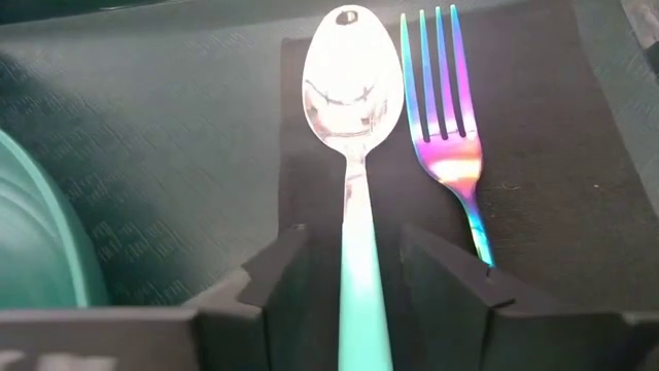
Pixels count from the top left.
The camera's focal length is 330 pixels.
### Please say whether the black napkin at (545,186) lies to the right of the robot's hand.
yes

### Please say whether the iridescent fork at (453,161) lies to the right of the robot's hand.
yes

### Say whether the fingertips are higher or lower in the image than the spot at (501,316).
In the image, the fingertips appear higher than the spot at (501,316).

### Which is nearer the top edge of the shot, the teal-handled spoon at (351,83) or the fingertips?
The teal-handled spoon at (351,83) is closer to the top edge than the fingertips.

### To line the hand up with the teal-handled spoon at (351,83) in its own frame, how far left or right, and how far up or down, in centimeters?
It's 0.2 centimeters left and 4.7 centimeters up in the gripper's frame.

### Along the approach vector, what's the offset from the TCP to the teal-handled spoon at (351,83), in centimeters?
Around 4.0 centimeters to go.

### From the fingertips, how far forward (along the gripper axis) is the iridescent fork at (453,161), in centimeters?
I'd say 1.8 centimeters.

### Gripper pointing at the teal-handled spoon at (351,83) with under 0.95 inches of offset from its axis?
no

